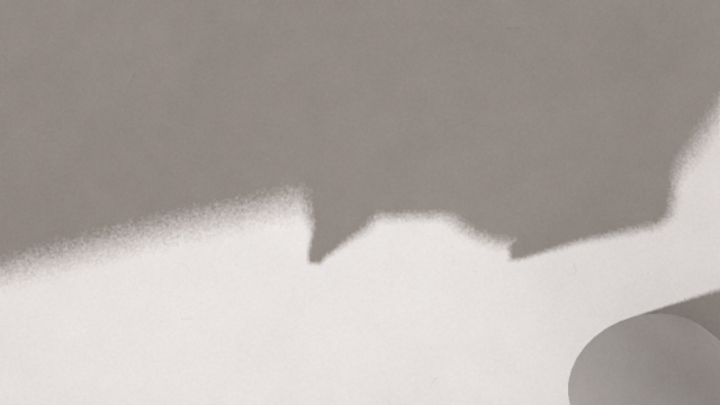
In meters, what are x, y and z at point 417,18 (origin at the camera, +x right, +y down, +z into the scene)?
(0.022, -0.069, 0.189)

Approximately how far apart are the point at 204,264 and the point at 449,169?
11.2 centimetres

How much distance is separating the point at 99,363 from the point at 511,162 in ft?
0.671

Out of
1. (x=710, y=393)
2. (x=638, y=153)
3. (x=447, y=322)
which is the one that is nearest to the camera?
(x=710, y=393)

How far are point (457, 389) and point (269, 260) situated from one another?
105 millimetres

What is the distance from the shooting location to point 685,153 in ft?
0.660

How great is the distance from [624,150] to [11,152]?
24.8cm

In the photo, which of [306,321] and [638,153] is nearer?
[638,153]

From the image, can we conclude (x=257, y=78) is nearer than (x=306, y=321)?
Yes

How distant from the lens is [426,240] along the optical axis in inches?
8.38

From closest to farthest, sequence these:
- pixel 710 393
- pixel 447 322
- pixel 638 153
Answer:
pixel 710 393 < pixel 638 153 < pixel 447 322

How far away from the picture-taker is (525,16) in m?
0.188

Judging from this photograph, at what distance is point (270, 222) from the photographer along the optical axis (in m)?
0.212

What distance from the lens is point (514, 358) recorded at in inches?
8.96

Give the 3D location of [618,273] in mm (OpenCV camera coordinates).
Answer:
(110, 31, 215)

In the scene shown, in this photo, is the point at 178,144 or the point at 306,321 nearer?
the point at 178,144

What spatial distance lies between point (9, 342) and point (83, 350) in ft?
0.111

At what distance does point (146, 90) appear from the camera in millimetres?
198

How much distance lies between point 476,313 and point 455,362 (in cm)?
2.6

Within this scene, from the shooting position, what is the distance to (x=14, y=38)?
19.4 centimetres

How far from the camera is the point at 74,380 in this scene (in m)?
0.235

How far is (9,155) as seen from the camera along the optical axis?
0.206 meters

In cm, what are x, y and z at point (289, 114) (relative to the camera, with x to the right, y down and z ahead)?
(-2.8, -3.5, 20.0)
